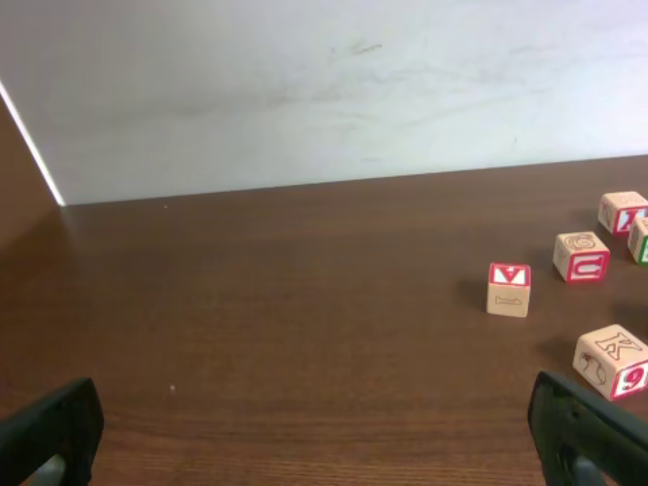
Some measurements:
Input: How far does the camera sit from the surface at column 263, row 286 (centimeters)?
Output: 43.6 centimeters
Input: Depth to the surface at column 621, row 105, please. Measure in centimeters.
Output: 53.9 centimeters
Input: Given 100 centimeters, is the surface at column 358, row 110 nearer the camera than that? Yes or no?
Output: yes
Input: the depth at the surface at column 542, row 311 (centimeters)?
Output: 35.0 centimeters
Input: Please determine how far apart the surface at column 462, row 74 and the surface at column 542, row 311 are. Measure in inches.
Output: 12.8 inches
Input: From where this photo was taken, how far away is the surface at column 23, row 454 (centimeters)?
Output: 7.0 centimeters
